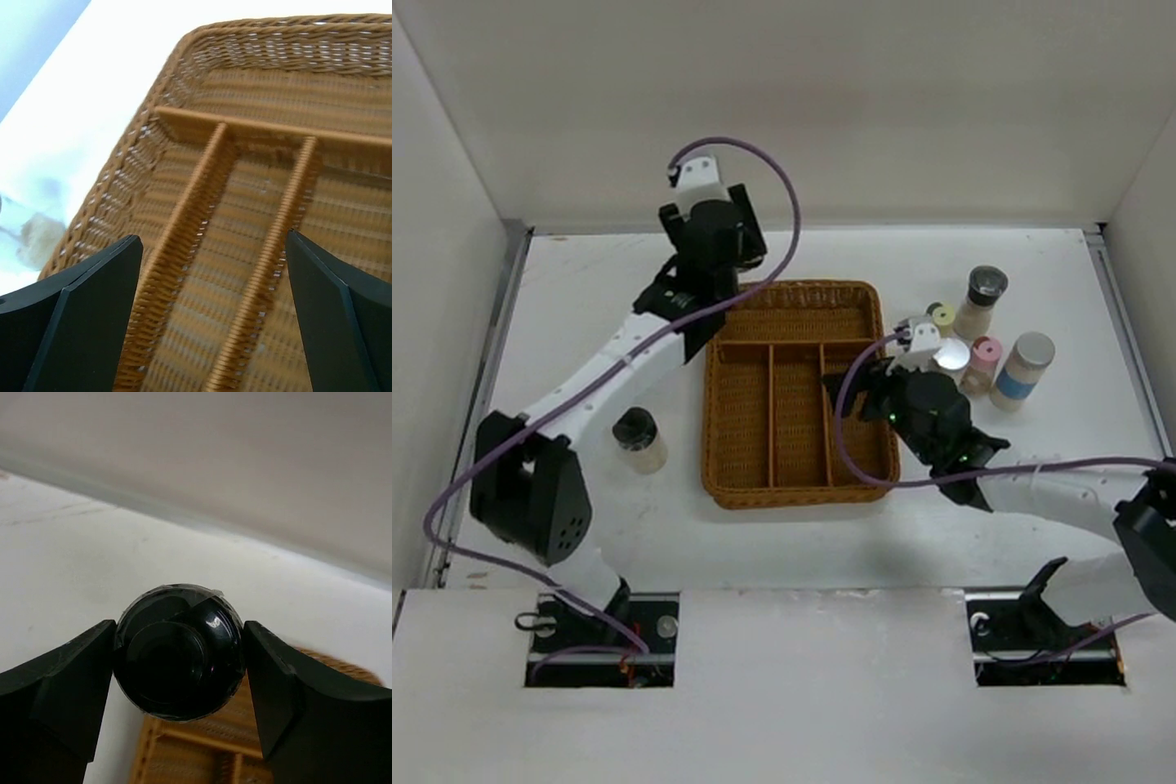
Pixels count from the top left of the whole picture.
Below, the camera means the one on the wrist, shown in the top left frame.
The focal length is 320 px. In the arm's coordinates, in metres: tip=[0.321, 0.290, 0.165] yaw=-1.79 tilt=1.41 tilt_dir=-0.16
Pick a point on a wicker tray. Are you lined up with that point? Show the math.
Wicker tray: at (312, 29)
Going straight down, the gripper lands at: (263, 287)
Gap right in the image: about 0.071 m
Gap up in the image: about 0.235 m
Image right, in the arm's axes = (cos(yaw), sin(yaw)) = (cos(-1.79), sin(-1.79)) = (-0.217, -0.976)
Image up, in the arm's axes = (-sin(yaw), cos(yaw)) = (0.976, -0.217)
Move = gap right * image right + gap up * image up = 0.071 * (-0.217, -0.976) + 0.235 * (0.976, -0.217) = (0.214, -0.120) m
Goal = tip + move = (0.321, 0.290) + (0.214, -0.120) = (0.535, 0.170) m
Distance to move = sqrt(0.214^2 + (-0.120)^2) = 0.245 m
Lined up (within 0.02 m)? 0.245 >= 0.02, so no
